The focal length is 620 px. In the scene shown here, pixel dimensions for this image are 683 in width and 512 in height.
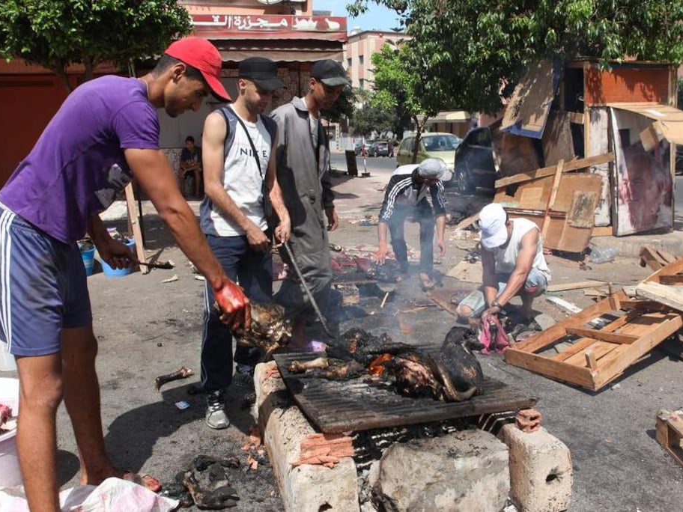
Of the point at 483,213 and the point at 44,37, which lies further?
the point at 44,37

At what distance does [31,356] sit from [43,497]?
0.54 metres

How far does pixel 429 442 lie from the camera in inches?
113

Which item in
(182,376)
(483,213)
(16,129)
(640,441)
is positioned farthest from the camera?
(16,129)

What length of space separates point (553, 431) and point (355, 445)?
1.48 meters

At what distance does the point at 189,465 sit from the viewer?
3368 mm

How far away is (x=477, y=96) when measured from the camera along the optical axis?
10757 millimetres

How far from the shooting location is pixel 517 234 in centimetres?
532

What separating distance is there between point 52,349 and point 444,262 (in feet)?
22.3

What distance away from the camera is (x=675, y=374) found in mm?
4690

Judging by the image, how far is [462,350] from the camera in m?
3.33

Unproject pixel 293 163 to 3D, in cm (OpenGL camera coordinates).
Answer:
(-33, 65, -437)

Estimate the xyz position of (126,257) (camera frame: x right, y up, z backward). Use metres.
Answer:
(-1.18, -0.01, -3.43)

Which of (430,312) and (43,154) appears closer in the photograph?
(43,154)

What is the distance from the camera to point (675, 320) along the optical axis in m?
4.66

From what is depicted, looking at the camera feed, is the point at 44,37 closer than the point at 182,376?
No

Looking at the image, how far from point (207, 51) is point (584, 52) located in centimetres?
871

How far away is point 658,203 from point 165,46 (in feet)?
26.7

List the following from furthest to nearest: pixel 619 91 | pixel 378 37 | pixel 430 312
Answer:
pixel 378 37 → pixel 619 91 → pixel 430 312

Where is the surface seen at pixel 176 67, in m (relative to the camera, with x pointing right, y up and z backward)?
(-0.71, 0.81, -2.68)

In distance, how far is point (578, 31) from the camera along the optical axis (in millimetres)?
9066

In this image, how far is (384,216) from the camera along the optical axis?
678 cm

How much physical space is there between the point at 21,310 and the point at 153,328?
11.3ft
